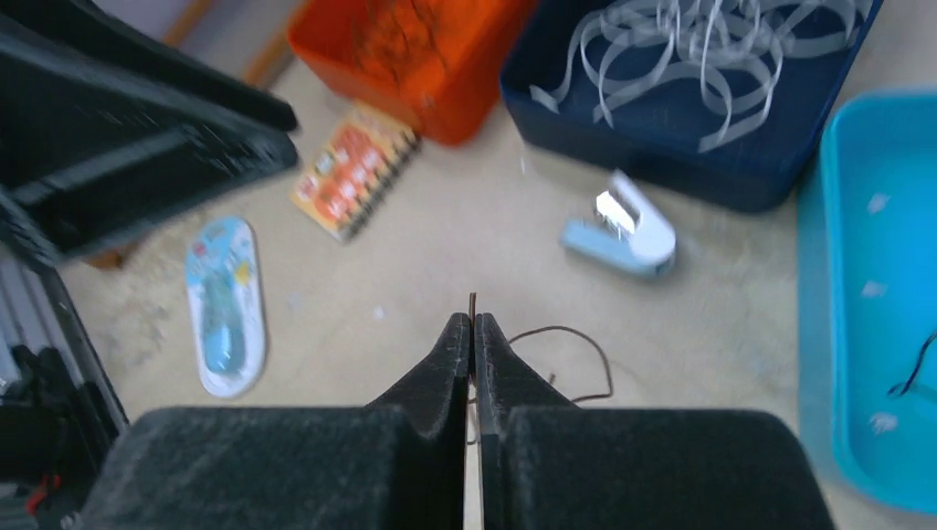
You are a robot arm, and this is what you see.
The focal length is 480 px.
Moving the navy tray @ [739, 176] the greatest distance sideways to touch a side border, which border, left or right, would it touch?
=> left
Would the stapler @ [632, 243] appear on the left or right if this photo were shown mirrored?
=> left
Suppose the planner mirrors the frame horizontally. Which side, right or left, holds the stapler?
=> left
